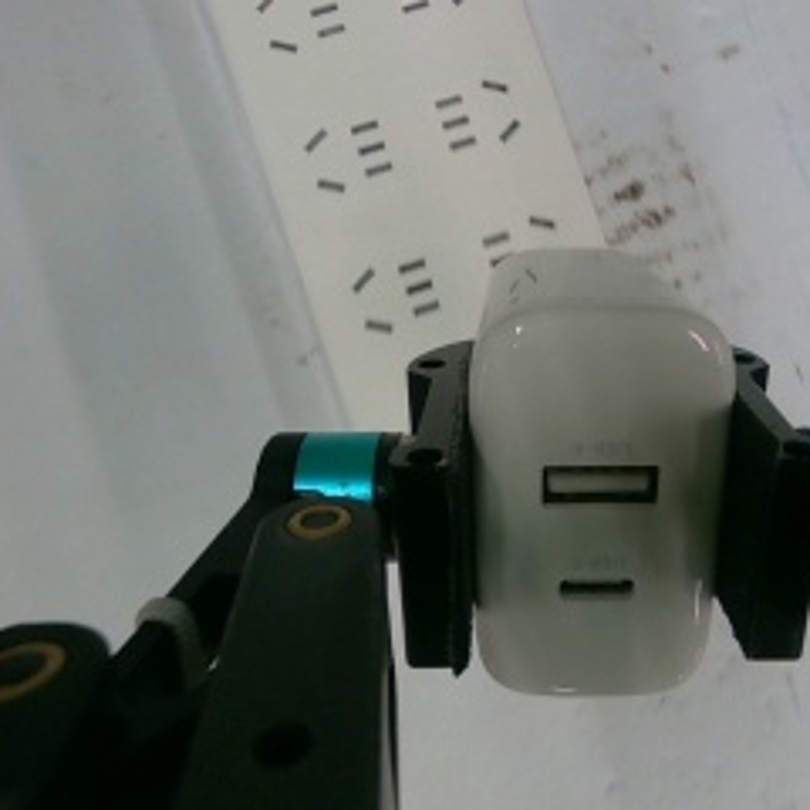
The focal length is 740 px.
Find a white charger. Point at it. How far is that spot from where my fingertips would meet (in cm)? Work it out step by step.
Where the fingertips would meet: pixel (566, 447), depth ~ 11.2 cm
White charger: pixel (602, 366), depth ~ 8.8 cm
Forward = object depth - fingertip depth = 8.8 - 11.2 = -2.4 cm
Right of the fingertips ~ 0.2 cm
Down from the fingertips ~ -1.1 cm
Straight-line distance = sqrt(forward**2 + right**2 + down**2) = sqrt((-2.4)**2 + 0.2**2 + (-1.1)**2) = 2.6 cm
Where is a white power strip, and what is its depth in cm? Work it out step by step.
Position in the image: (396, 92)
Opposite edges: (284, 221), (562, 126)
Size in pixels = sqrt((562 - 284)**2 + (221 - 126)**2) = 294 px
Actual size ~ 8.4 cm
Depth = focal length * actual size / size in pixels = 740 * 8.4 / 294 = 21.1 cm
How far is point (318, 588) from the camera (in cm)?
6.4
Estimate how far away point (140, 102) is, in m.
0.229
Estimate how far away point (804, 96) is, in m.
0.249
